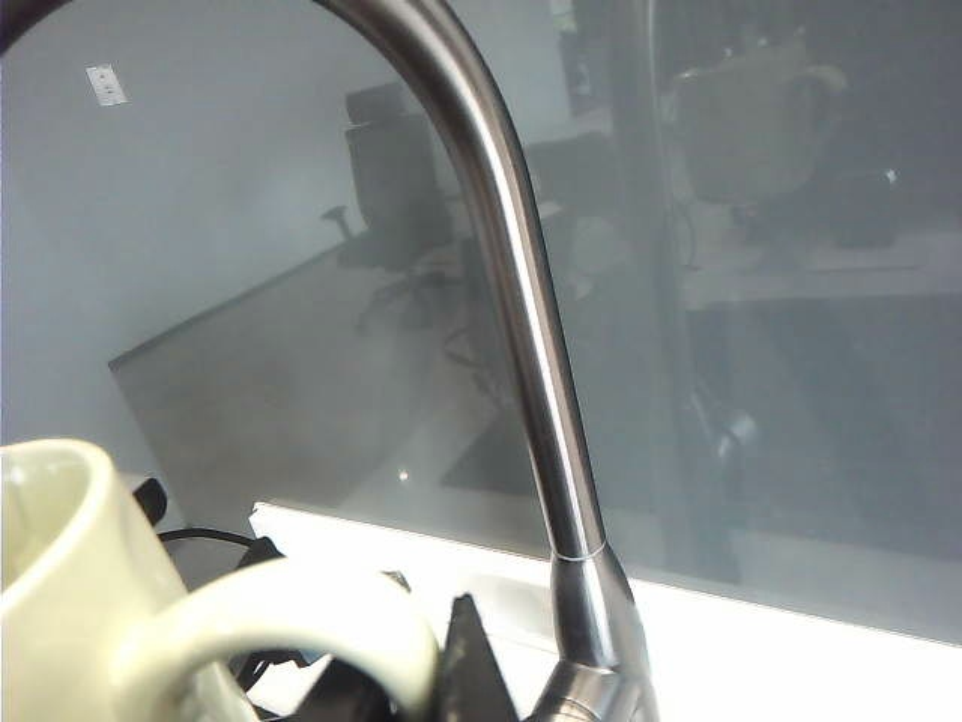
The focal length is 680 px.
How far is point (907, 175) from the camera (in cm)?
23.4
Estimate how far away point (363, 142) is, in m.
0.325
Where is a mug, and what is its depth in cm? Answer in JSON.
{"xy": [753, 113], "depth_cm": 24.7}
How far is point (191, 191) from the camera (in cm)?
40.2
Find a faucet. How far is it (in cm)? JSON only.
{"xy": [598, 680], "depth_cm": 30.6}
